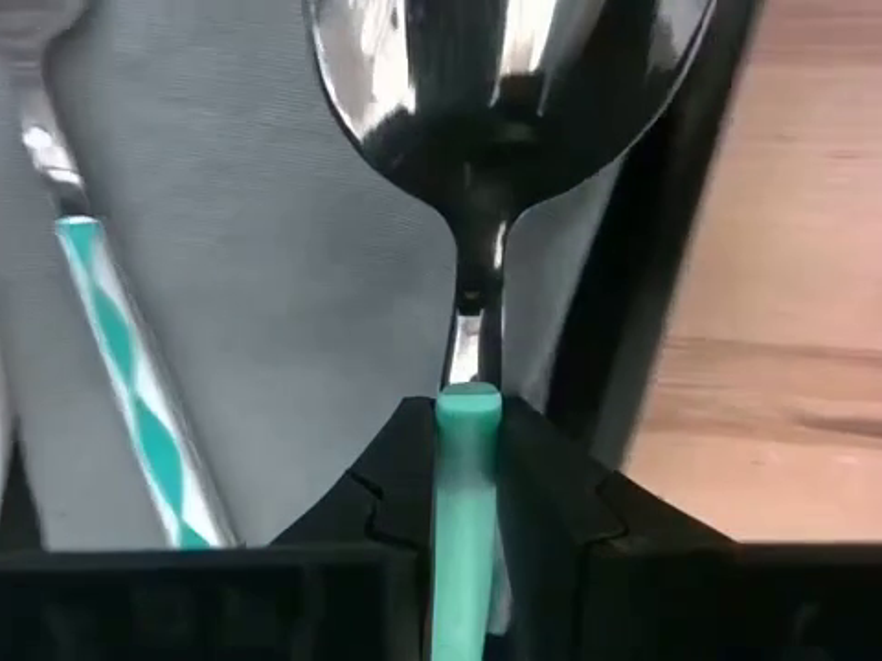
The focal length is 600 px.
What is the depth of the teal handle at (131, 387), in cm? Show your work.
Real size ~ 1.1 cm
Edges: (115, 395), (160, 376)
Size in the image = sqrt((160 - 115)**2 + (395 - 376)**2) = 49 px
Depth = focal length * real size / size in the image = 600 * 1.1 / 49 = 13.5 cm
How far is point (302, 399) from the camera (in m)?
0.137
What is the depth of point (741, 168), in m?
0.107
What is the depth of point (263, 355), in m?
0.133
